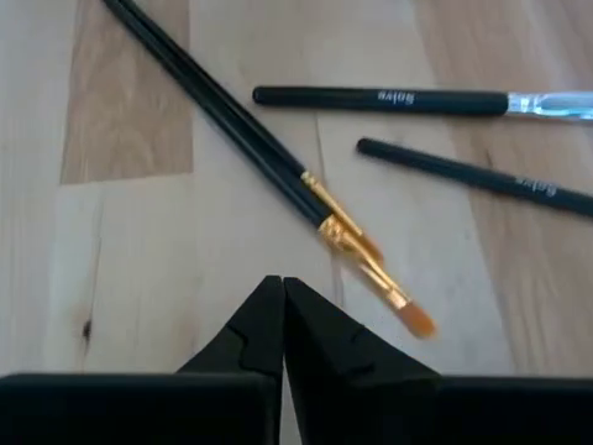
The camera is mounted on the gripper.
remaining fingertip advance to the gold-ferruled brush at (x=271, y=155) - 3.5 centimetres
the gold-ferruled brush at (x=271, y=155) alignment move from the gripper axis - 0.2 centimetres to the left; 3.1 centimetres up
